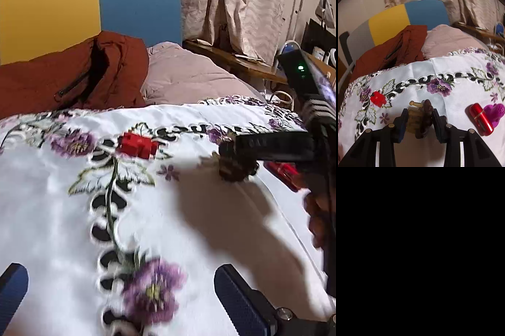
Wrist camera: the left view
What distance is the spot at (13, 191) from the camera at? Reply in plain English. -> Seen from the camera, the spot at (13, 191) lies at a depth of 19.8 centimetres.
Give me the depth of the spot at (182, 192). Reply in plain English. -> The spot at (182, 192) is at a depth of 25.2 centimetres.
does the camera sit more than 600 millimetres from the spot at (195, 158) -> No.
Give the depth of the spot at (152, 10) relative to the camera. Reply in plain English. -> The distance between the lens and the spot at (152, 10) is 77.2 centimetres.
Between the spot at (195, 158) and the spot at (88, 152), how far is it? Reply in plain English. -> From the spot at (88, 152) to the spot at (195, 158) it is 14.2 centimetres.
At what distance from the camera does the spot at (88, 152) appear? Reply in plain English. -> The camera sees the spot at (88, 152) at a depth of 26.9 centimetres.
